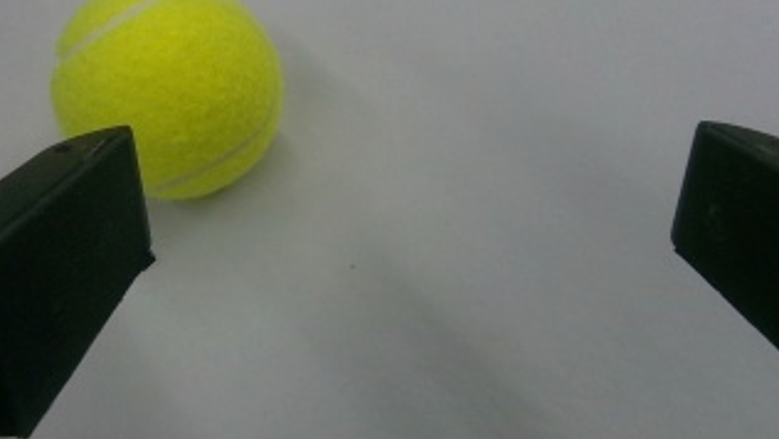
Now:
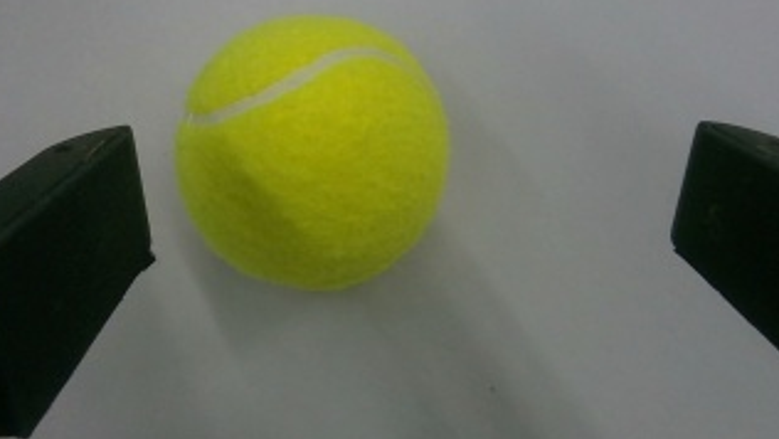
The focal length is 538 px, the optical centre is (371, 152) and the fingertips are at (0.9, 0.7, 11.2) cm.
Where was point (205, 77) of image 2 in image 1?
[70, 28]
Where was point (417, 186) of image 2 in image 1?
[243, 84]
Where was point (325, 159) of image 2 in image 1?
[160, 60]
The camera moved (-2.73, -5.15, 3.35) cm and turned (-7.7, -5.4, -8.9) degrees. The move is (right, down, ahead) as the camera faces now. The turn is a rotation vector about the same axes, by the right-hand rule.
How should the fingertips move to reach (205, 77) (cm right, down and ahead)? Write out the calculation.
In image 1: (70, 28)
Lens distortion: small
Corrected for the turn = (70, 28) rotated by (7.7, 5.4, 8.9) degrees = (149, -85)
Parallax in y = -85 - 77 = -162 px
Pixels from centre = -85 - 152 = -237 px
Depth = (focal length * move down - pixels from centre * move ahead) / parallax = (538 * (-5.15) - (-237) * 3.35) / (-162) = (-2770.7 - (-793.95)) / (-162) = -1976.75 / (-162) = 12.2 cm
Right of the camera = (x - centre x) * depth / focal length = (205 - 371) * 12.2 / 538 = -3.8 cm
Down from the camera = (y - centre y) * depth / focal length = (77 - 152) * 12.2 / 538 = -1.7 cm
Offset = (right, down, depth) - fingertips = (-3.8, -1.7, 12.2) - (0.9, 0.7, 11.2) = (-4.7, -2.4, 1.0) cm
Between the fingers? no
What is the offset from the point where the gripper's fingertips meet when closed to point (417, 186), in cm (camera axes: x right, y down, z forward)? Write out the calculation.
In image 1: (243, 84)
Lens distortion: small
Corrected for the turn = (243, 84) rotated by (7.7, 5.4, 8.9) degrees = (310, -5)
Parallax in y = -5 - 186 = -191 px
Pixels from centre = -5 - 152 = -157 px
Depth = (focal length * move down - pixels from centre * move ahead) / parallax = (538 * (-5.15) - (-157) * 3.35) / (-191) = (-2770.7 - (-525.95)) / (-191) = -2244.75 / (-191) = 11.8 cm
Right of the camera = (x - centre x) * depth / focal length = (417 - 371) * 11.8 / 538 = 1.0 cm
Down from the camera = (y - centre y) * depth / focal length = (186 - 152) * 11.8 / 538 = 0.7 cm
Offset = (right, down, depth) - fingertips = (1.0, 0.7, 11.8) - (0.9, 0.7, 11.2) = (0.1, 0.0, 0.6) cm
Between the fingers? yes
